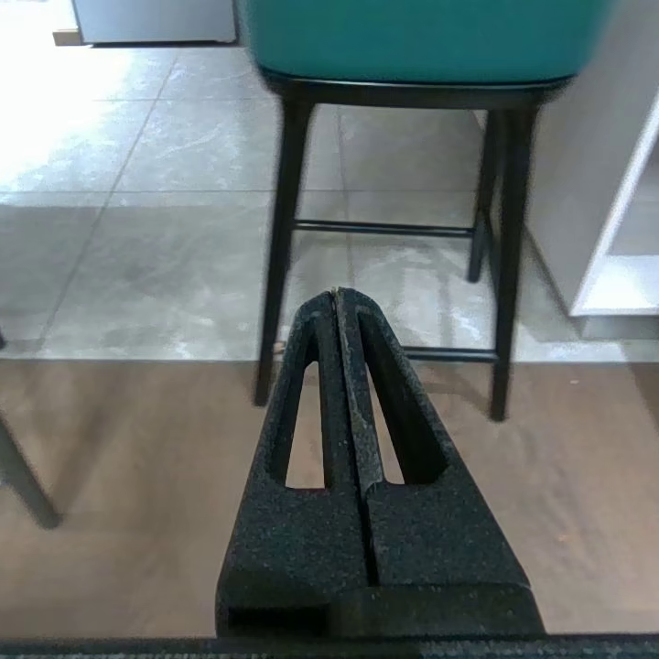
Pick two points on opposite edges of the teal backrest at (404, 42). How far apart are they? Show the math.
Real size ≈ 34.7 cm
Edge pixels: (246, 42), (595, 42)
Size in the image = 595 - 246 = 349 px
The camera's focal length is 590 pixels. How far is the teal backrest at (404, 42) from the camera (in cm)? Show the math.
Depth = focal length * real size / size in the image = 590 * 34.7 / 349 = 58.7 cm
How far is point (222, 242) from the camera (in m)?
1.326
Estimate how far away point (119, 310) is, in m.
1.165
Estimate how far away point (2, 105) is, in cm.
190.9
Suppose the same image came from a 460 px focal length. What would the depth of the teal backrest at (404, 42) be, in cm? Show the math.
Depth = focal length * real size / size in the image = 460 * 34.7 / 349 = 45.7 cm
